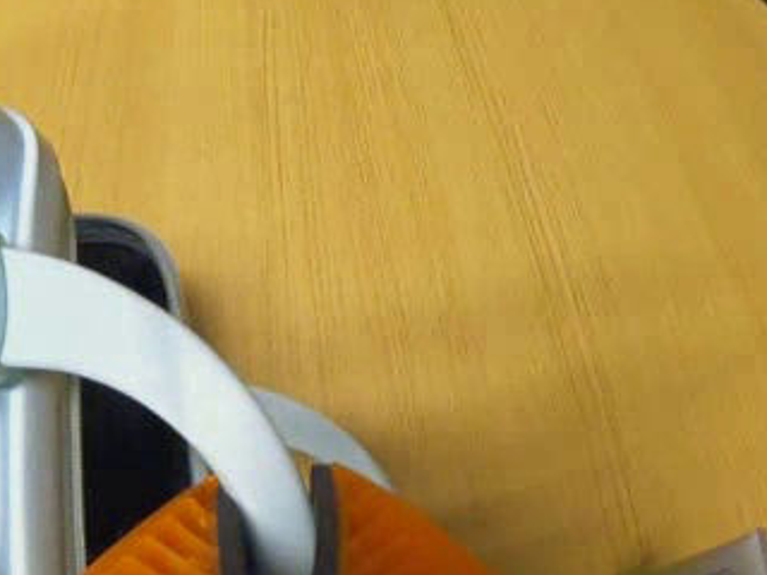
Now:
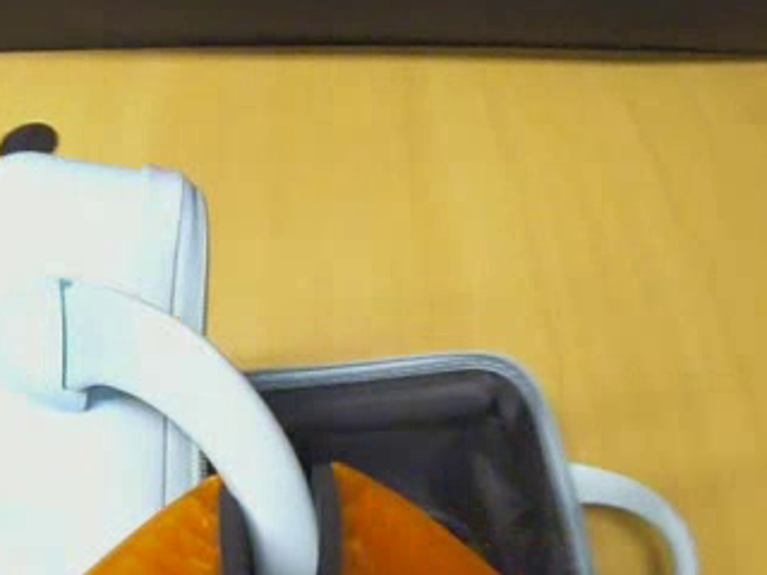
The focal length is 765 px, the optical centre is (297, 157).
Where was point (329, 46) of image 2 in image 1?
out of view
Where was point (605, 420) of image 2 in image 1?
[328, 324]
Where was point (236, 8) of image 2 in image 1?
out of view
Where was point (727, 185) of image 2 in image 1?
[537, 41]
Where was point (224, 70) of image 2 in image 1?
out of view
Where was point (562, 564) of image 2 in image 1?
hidden
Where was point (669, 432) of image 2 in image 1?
[422, 343]
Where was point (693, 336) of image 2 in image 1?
[469, 219]
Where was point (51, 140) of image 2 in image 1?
out of view
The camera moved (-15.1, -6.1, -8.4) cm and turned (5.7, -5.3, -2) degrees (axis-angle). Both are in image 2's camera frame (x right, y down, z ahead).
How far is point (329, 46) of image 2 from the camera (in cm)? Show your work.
Match in image 1: out of view, so can't triangulate
Depth by eye ≈ 69.1 cm
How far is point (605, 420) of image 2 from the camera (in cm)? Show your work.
Match in image 1: (328, 324)
Lens distortion: too large to triangulate
Depth by eye ≈ 43.3 cm
